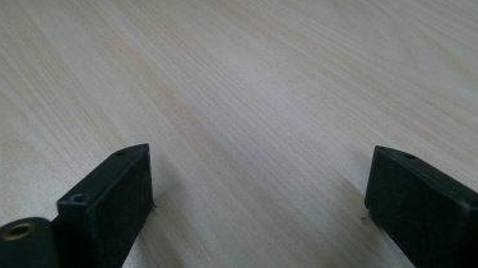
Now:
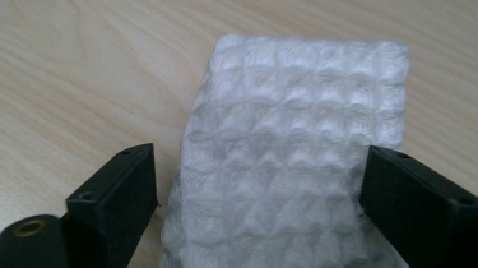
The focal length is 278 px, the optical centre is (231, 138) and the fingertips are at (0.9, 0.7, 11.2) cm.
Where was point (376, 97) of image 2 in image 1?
out of view
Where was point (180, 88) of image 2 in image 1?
out of view
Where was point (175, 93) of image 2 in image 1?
out of view
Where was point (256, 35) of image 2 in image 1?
out of view
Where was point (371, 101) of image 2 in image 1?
out of view
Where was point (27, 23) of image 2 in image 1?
[355, 28]
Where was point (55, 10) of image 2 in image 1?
[375, 20]
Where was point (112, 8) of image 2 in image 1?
[424, 21]
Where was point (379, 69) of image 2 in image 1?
out of view
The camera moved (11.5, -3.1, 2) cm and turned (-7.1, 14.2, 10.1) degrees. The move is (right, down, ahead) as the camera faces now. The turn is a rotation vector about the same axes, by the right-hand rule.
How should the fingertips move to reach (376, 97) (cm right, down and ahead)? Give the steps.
In image 1: out of view, so can't triangulate
Depth ≈ 10.5 cm
Right of the camera = (x − centre x) × depth / focal length = (376 − 231) × 10.5 / 278 = 5.5 cm
Down from the camera = (y − centre y) × depth / focal length = (97 − 138) × 10.5 / 278 = -1.5 cm
Offset = (right, down, depth) − fingertips = (5.5, -1.5, 10.5) − (0.9, 0.7, 11.2) = (4.6, -2.2, -0.7) cm
Between the fingers? no
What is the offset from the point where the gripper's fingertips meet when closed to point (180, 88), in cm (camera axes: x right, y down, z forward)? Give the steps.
In image 1: out of view, so can't triangulate
Depth ≈ 12.9 cm
Right of the camera = (x − centre x) × depth / focal length = (180 − 231) × 12.9 / 278 = -2.4 cm
Down from the camera = (y − centre y) × depth / focal length = (88 − 138) × 12.9 / 278 = -2.3 cm
Offset = (right, down, depth) − fingertips = (-2.4, -2.3, 12.9) − (0.9, 0.7, 11.2) = (-3.3, -3.0, 1.7) cm
Between the fingers? no
